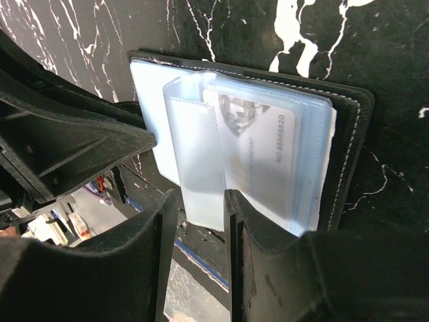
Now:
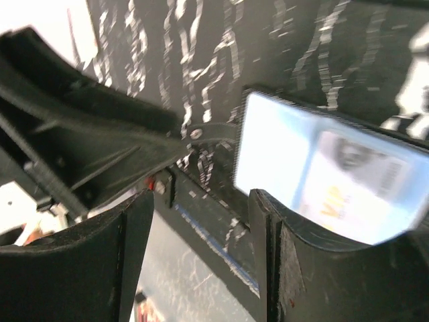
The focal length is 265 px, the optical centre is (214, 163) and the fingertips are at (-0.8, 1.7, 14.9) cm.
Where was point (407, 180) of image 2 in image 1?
[296, 133]
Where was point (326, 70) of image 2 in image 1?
[191, 11]
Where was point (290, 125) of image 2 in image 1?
[177, 91]
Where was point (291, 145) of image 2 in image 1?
[186, 115]
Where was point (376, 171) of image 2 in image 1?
[266, 129]
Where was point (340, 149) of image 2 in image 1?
[227, 109]
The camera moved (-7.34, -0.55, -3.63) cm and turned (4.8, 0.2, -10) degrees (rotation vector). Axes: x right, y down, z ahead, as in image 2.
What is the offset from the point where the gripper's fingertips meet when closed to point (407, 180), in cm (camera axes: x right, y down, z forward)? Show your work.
In image 1: (296, 133)
Lens distortion: small
Without the rotation = (296, 133) rotated by (-4.8, -0.2, 10) degrees = (297, 170)
Disparity in x = 297 − 407 = -110 px
Pixels from centre = 297 − 214 = 83 px
Depth = (focal length × move right − pixels from centre × move ahead) ÷ disparity = (265 × (-7.34) − 83 × (-3.63)) ÷ (-110) = (-1945.1 − (-301.29)) ÷ (-110) = -1643.81 ÷ (-110) = 14.9 cm
Right of the camera ≈ 11.0 cm
Down from the camera ≈ 1.0 cm
Offset = (right, down, depth) − fingertips = (11.0, 1.0, 14.9) − (-0.8, 1.7, 14.9) = (11.8, -0.7, 0.0) cm
Would closing now pinch that exact spot? no
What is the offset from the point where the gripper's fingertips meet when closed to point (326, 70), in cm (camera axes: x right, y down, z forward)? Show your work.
In image 1: (191, 11)
Lens distortion: small
Without the rotation = (191, 11) rotated by (-4.8, -0.2, 10) degrees = (215, 37)
Disparity in x = 215 − 326 = -111 px
Pixels from centre = 215 − 214 = 1 px
Depth = (focal length × move right − pixels from centre × move ahead) ÷ disparity = (265 × (-7.34) − 1 × (-3.63)) ÷ (-111) = (-1945.1 − (-3.63)) ÷ (-111) = -1941.47 ÷ (-111) = 17.5 cm
Right of the camera = (x − centre x) × depth ÷ focal length = (326 − 214) × 17.5 ÷ 265 = 7.4 cm
Down from the camera = (y − centre y) × depth ÷ focal length = (70 − 163) × 17.5 ÷ 265 = -6.1 cm
Offset = (right, down, depth) − fingertips = (7.4, -6.1, 17.5) − (-0.8, 1.7, 14.9) = (8.2, -7.8, 2.6) cm
Would closing now pinch that exact spot? no
